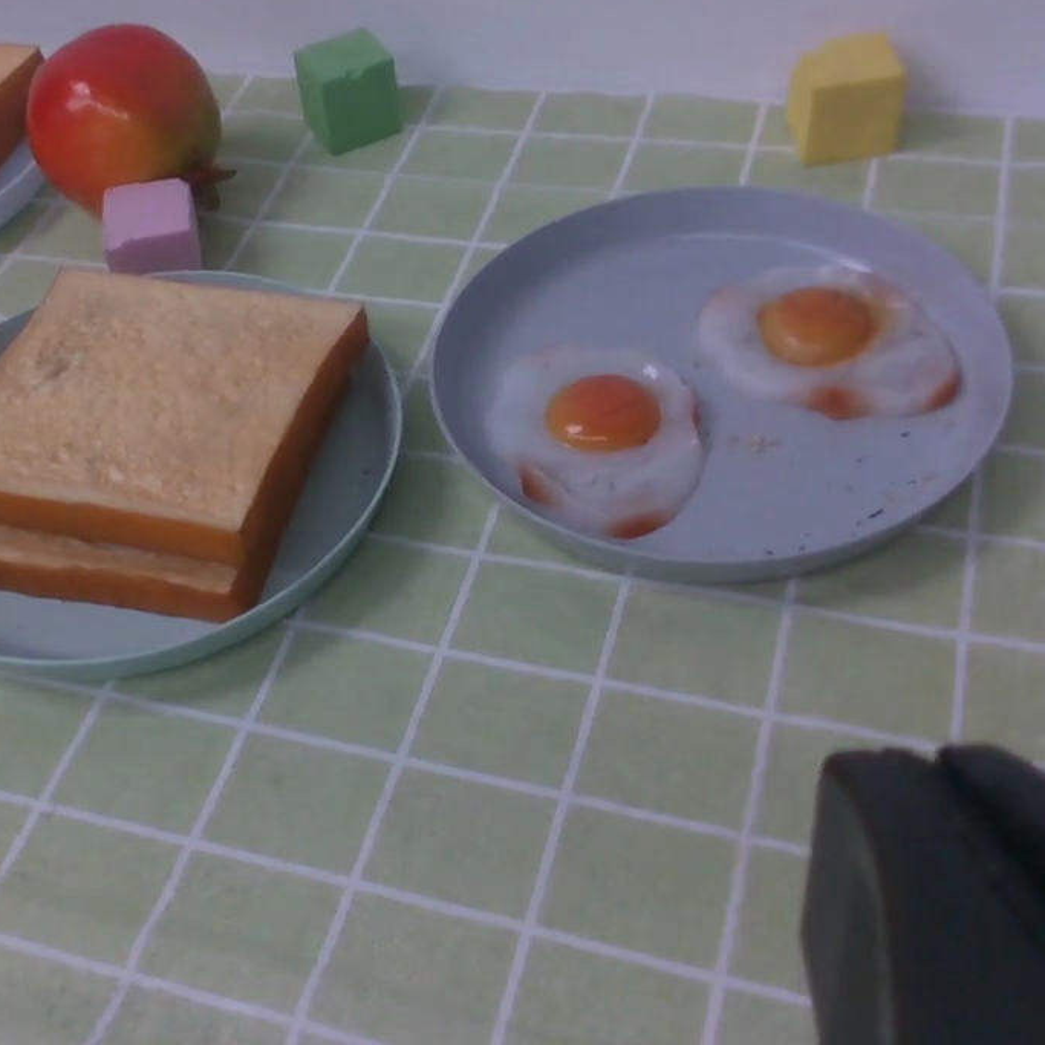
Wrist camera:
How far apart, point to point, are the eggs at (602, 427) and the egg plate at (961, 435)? 11.3 centimetres.
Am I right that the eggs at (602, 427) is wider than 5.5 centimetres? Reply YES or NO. YES.
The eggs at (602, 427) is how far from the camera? 45.8 centimetres.
